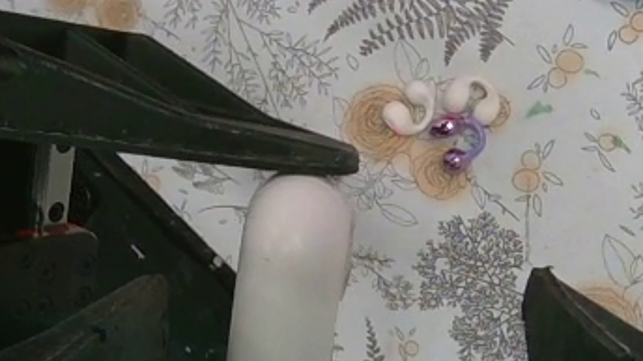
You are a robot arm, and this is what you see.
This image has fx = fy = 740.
1. How far is the tiny white earbud @ (x=412, y=118) beyond where the jaws currently end, along the gripper axis?
0.191 m
2. Which way must you shift to be aligned with the tiny white earbud @ (x=412, y=118): left or right?
right
